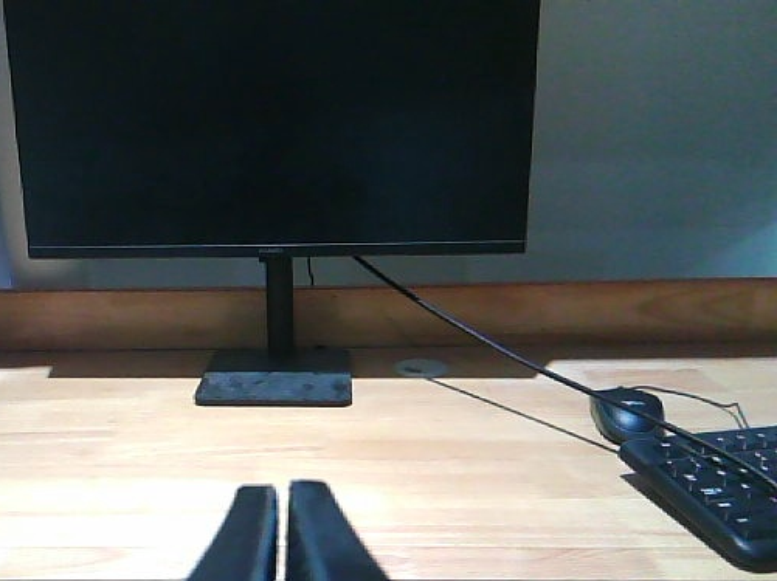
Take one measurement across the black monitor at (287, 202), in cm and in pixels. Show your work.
Real size ≈ 53.9 cm
Edges: (24, 202), (526, 202)
Size in pixels = 526 − 24 = 502 px
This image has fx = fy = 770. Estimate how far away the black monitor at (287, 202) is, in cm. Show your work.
Distance = focal length × real size ÷ size in pixels = 770 × 53.9 ÷ 502 = 82.7 cm
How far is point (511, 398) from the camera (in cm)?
83.6
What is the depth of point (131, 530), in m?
0.59
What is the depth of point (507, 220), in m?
0.83
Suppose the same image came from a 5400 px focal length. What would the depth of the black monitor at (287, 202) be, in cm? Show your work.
Distance = focal length × real size ÷ size in pixels = 5400 × 53.9 ÷ 502 = 579.8 cm
